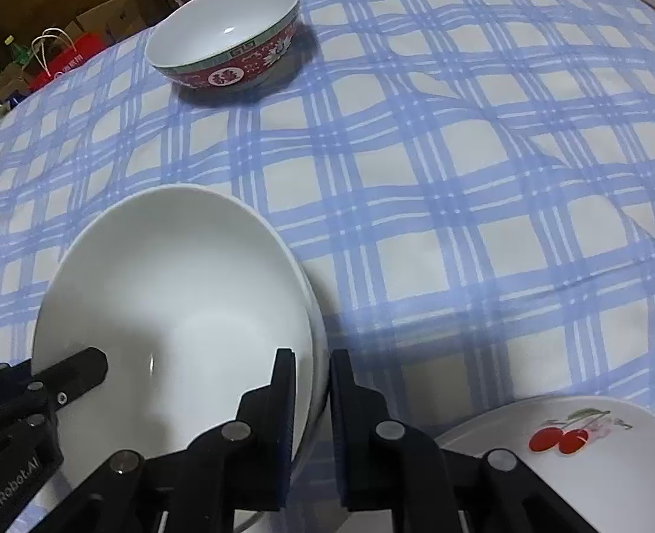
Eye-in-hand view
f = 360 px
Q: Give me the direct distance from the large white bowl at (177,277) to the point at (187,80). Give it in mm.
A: Roughly 130 mm
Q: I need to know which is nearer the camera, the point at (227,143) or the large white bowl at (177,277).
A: The large white bowl at (177,277)
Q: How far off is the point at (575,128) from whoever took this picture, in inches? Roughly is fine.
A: Roughly 7 in
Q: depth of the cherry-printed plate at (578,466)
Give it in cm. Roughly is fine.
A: Roughly 12 cm
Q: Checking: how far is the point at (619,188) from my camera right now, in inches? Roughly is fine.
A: Roughly 6 in
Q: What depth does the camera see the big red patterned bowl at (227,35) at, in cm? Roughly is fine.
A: Roughly 24 cm
